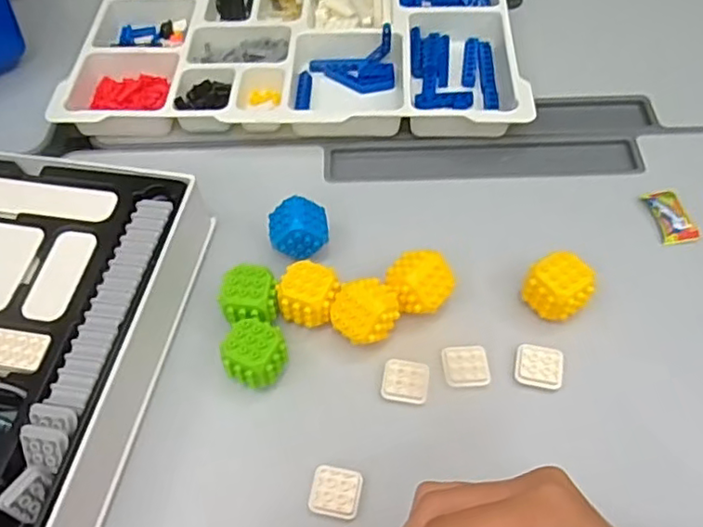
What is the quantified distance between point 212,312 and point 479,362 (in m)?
0.18

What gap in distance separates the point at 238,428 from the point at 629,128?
39.3 centimetres

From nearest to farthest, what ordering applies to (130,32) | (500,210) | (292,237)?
(292,237), (500,210), (130,32)

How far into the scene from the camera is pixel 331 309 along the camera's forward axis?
1.278ft

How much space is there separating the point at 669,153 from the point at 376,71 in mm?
245

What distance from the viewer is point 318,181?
0.49 m

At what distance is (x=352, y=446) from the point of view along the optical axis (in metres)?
0.36

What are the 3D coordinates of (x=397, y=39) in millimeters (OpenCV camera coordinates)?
(37, -187, 551)

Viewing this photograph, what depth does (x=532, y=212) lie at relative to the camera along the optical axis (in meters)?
0.47

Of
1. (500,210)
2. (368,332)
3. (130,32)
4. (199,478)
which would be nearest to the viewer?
(199,478)

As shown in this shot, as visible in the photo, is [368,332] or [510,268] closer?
[368,332]

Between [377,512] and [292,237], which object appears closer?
[377,512]

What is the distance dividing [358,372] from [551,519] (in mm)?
176

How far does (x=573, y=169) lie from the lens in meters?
0.51

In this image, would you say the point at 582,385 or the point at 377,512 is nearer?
the point at 377,512

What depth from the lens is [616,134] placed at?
523 mm

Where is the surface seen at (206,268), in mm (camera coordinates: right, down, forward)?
(-104, 5, 435)

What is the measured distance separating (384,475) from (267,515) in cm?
7.2

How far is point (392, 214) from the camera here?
47.0 centimetres

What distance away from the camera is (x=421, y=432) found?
36.3cm

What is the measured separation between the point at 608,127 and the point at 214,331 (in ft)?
1.19

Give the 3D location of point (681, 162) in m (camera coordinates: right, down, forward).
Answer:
(0.248, -0.073, 0.494)

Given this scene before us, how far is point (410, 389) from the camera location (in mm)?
372
